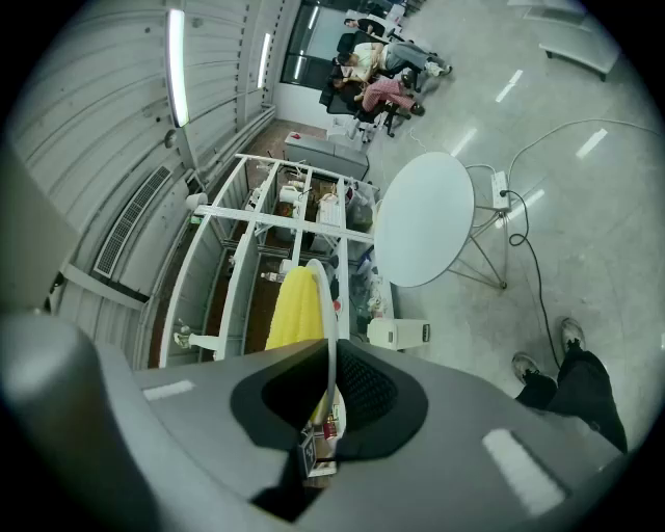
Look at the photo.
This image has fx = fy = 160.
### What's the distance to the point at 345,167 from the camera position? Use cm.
approx. 242.5 cm

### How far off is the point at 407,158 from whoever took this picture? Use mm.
approx. 1465 mm

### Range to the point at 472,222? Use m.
approx. 0.281 m

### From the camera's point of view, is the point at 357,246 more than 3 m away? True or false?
false

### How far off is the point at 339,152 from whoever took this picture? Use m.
approx. 2.325 m

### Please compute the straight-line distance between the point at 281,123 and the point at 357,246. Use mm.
approx. 4453 mm

